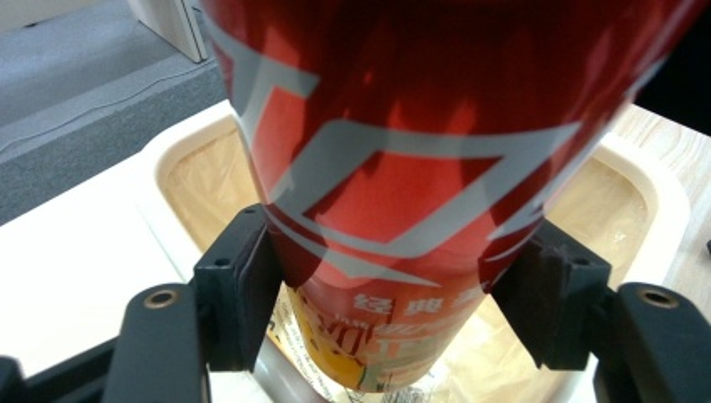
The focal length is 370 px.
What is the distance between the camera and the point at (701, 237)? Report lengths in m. 0.30 m.
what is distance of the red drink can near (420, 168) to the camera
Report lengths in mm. 45 mm.
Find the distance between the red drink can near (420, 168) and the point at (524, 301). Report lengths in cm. 6 cm.
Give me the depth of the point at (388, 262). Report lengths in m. 0.06 m.
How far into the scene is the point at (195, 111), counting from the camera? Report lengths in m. 1.35 m.
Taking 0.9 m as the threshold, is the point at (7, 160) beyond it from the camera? Yep.
